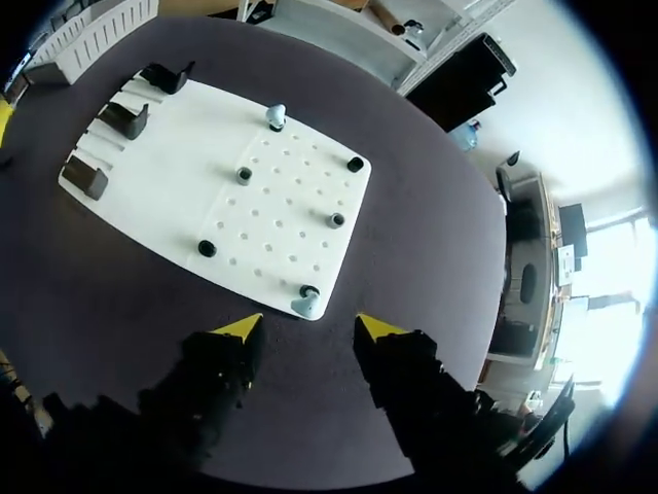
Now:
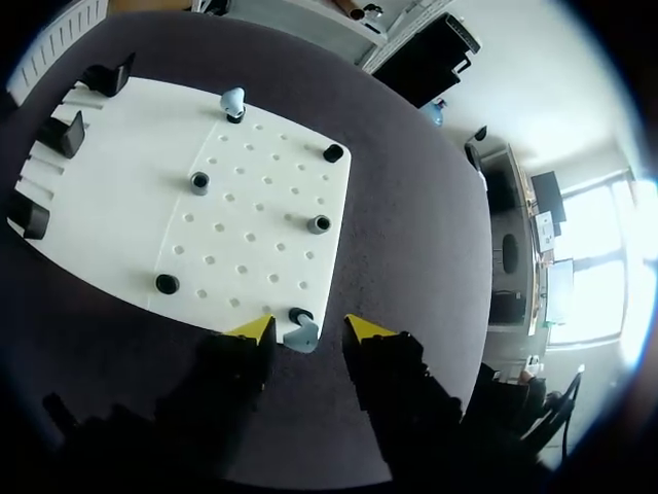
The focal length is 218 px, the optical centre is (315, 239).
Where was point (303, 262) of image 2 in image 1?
[318, 250]
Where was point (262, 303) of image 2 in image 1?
[280, 277]
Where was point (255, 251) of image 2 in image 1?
[281, 235]
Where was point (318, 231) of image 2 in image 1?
[334, 225]
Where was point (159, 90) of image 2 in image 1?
[213, 94]
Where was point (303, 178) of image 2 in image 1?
[328, 182]
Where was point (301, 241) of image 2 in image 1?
[319, 232]
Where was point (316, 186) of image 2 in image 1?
[337, 190]
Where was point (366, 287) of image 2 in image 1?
[371, 282]
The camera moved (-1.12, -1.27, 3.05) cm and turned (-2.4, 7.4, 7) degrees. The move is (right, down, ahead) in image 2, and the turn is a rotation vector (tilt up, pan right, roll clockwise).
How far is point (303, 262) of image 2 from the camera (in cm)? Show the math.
Same point in image 1: (318, 250)
Lens distortion: small
With the camera's turn undone = (318, 250) rotated by (2.4, -7.4, -7) degrees = (291, 242)
Disparity in y = 242 - 262 = -20 px
Pixels from centre = 242 - 239 = 3 px
Depth = (focal length * move down - pixels from centre * move ahead) / disparity = (218 * (-1.27) - 3 * 3.05) / (-20) = (-276.86 - 9.15) / (-20) = -286.01 / (-20) = 14.3 cm
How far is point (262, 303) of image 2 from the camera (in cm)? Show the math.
Same point in image 1: (280, 277)
Lens distortion: small
With the camera's turn undone = (280, 277) rotated by (2.4, -7.4, -7) degrees = (255, 274)
Disparity in y = 274 - 303 = -29 px
Pixels from centre = 274 - 239 = 35 px
Depth = (focal length * move down - pixels from centre * move ahead) / disparity = (218 * (-1.27) - 35 * 3.05) / (-29) = (-276.86 - 106.75) / (-29) = -383.61 / (-29) = 13.2 cm
